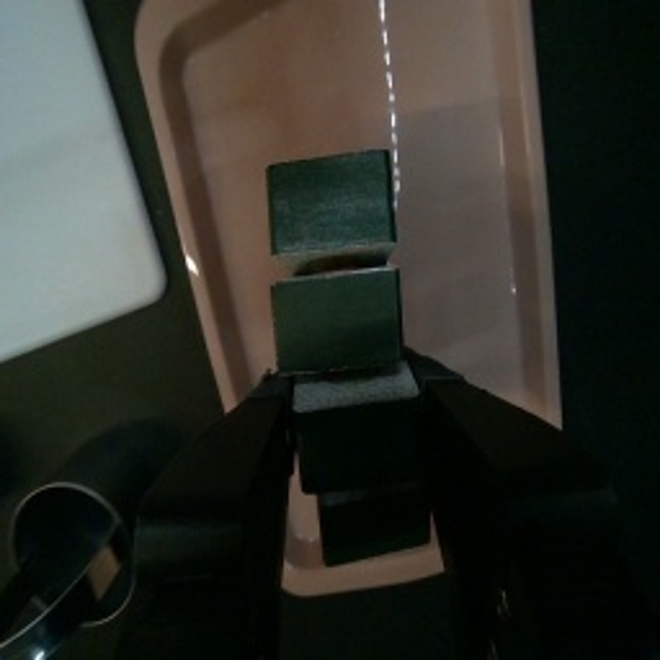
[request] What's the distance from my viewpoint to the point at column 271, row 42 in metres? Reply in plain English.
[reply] Close to 0.168 metres.
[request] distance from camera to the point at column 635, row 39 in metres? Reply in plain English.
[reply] Roughly 0.168 metres.
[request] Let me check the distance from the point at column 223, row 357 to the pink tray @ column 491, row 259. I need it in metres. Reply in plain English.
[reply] Straight line: 0.129 metres.
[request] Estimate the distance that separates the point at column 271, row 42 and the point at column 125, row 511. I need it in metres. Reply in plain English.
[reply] Straight line: 0.165 metres.
